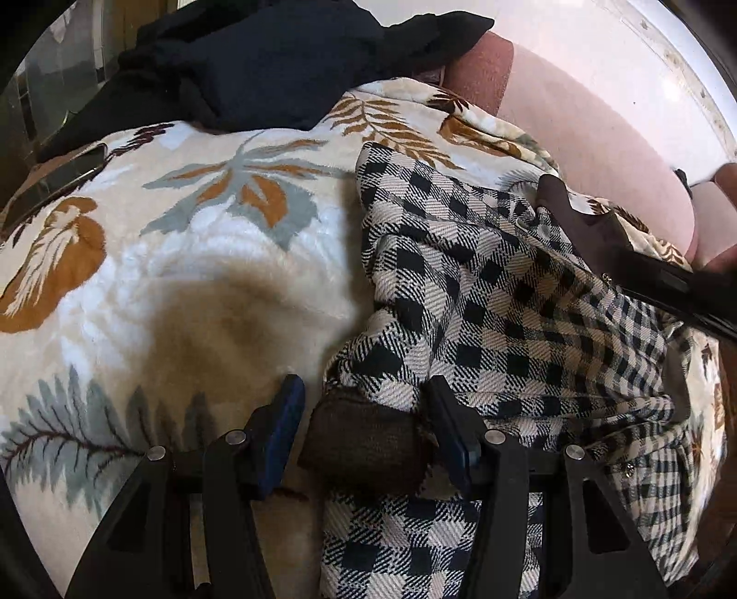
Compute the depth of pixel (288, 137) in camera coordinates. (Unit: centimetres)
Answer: 21.0
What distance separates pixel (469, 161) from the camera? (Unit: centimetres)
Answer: 28.3
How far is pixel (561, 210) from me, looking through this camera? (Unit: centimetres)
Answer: 23.4
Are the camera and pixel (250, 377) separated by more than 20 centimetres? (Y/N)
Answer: N.
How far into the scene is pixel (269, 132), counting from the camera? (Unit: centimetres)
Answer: 21.3
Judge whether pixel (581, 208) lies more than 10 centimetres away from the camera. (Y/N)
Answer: Y.
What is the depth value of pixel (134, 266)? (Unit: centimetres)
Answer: 12.1
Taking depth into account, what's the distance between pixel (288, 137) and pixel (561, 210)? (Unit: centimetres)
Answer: 27.9
